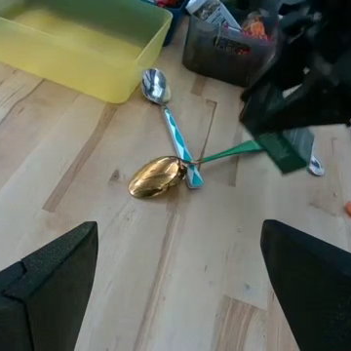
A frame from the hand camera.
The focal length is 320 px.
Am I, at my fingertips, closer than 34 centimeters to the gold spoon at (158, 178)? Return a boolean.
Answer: True
